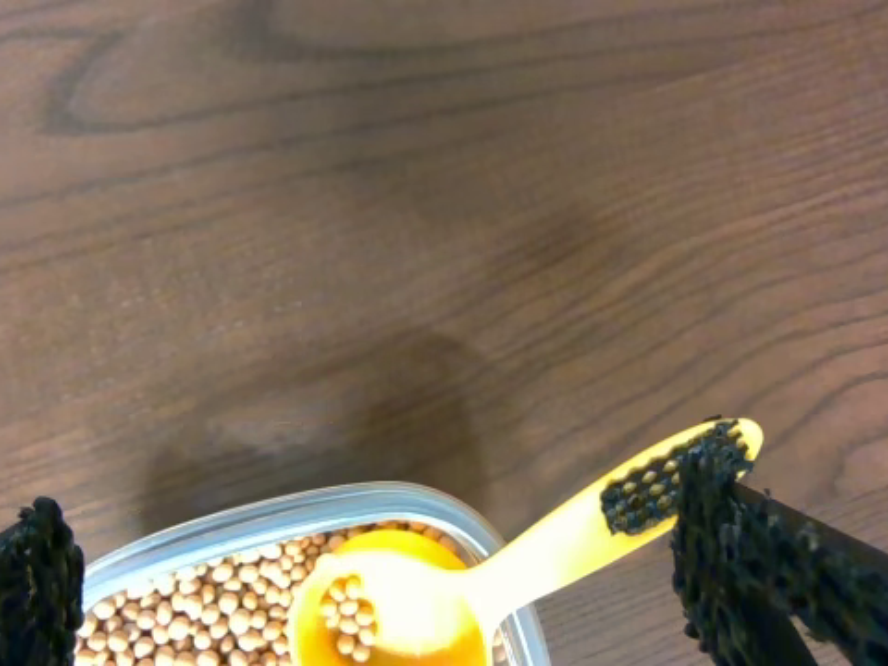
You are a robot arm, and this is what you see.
Please report the left/right offset of the yellow scoop from the gripper. Roughly is fine. Don't use digits.
right twenty-five millimetres
What is the depth value of the yellow scoop? Roughly is fine. Don't use digits.
one hundred seventy-nine millimetres
I'd like to know the vertical offset, gripper frame, from my fingers' line to the yellow scoop. Roughly is fine. Don't use digits.
down seventy-seven millimetres
Sideways distance, fingertips to the container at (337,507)? Roughly is fine. Don't use digits.
left six millimetres
Ignoring left-right and up-down, how far ahead of the fingers along the gripper's axis is the container? Roughly is fine. Don't use digits.
seventy-three millimetres
